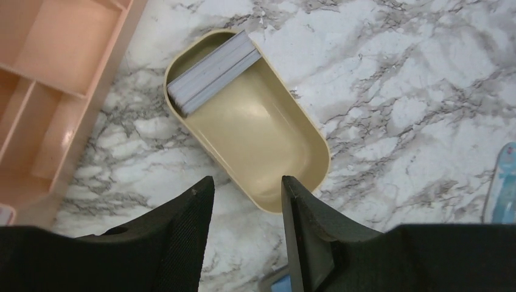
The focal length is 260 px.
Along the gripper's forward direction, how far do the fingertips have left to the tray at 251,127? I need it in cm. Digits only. 12.8
